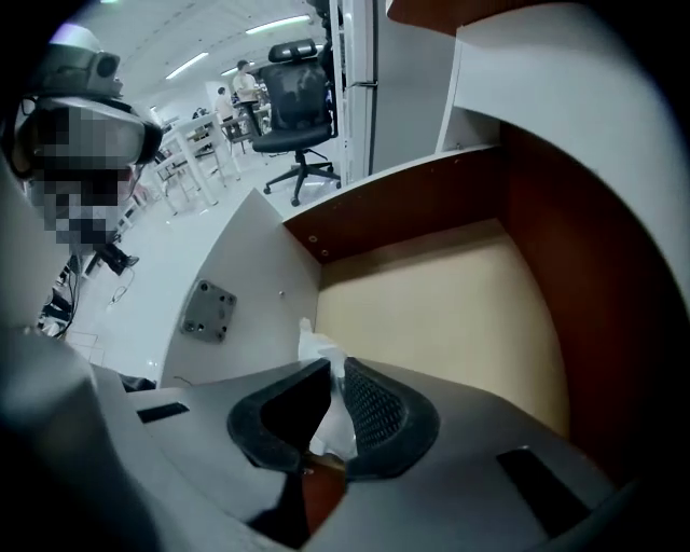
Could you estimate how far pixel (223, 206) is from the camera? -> 123.4 cm.
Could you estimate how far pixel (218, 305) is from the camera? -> 10.6 cm.
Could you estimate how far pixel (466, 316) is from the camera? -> 13.6 cm.
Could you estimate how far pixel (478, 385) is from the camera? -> 10.2 cm.
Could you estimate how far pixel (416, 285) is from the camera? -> 17.6 cm.
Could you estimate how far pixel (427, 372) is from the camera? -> 12.9 cm.
